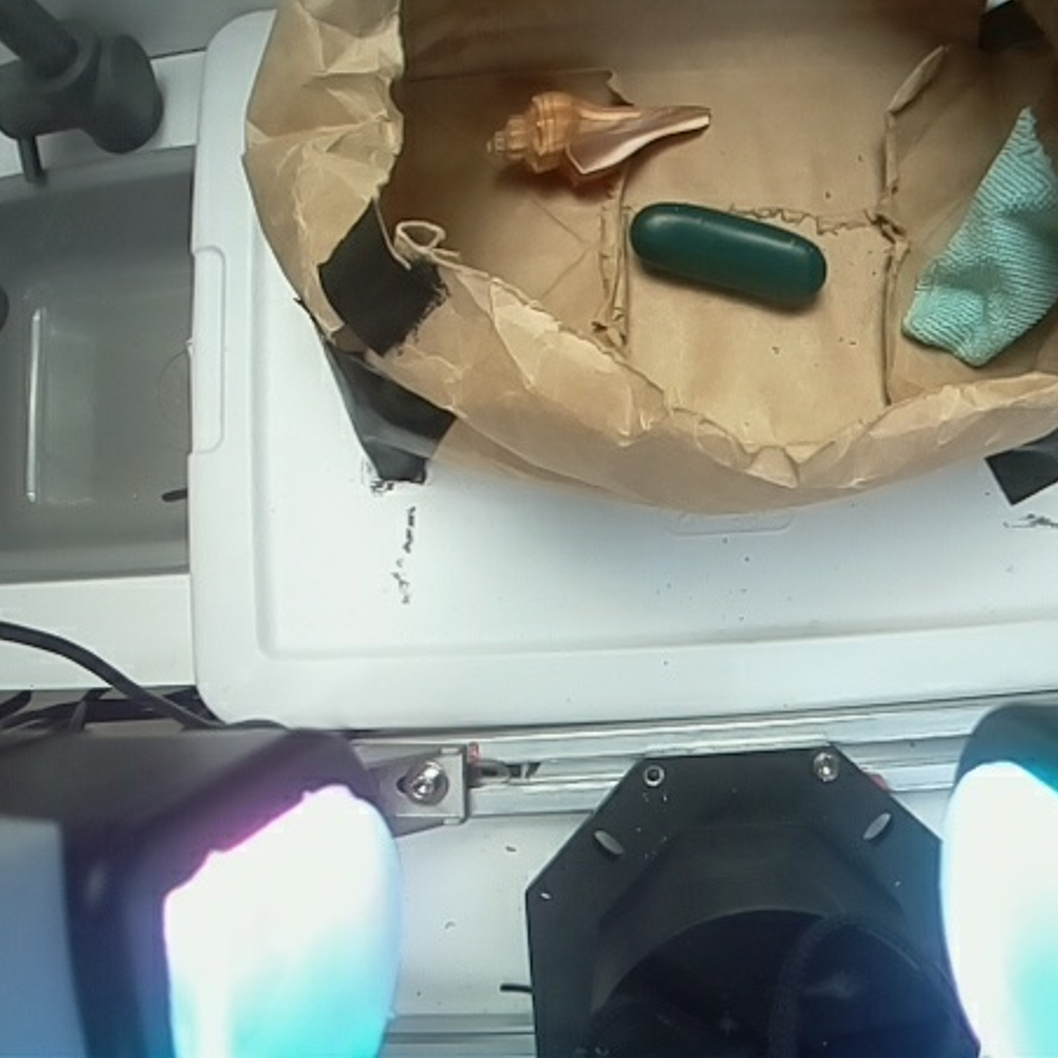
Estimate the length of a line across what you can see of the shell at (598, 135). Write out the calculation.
Actual span ≈ 2.7 cm
Edge pixels: (594, 175), (602, 105)
Span in the image = √((602 - 594)² + (175 - 105)²) = 70 px
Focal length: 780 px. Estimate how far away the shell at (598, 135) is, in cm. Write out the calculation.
Distance from the camera = focal length · actual span / span in the image = 780 · 2.7 / 70 = 30.1 cm
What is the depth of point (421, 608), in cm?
29.1
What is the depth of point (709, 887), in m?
0.222
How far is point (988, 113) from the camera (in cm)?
29.3
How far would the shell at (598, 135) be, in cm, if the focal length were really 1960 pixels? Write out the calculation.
Distance from the camera = focal length · actual span / span in the image = 1960 · 2.7 / 70 = 75.6 cm
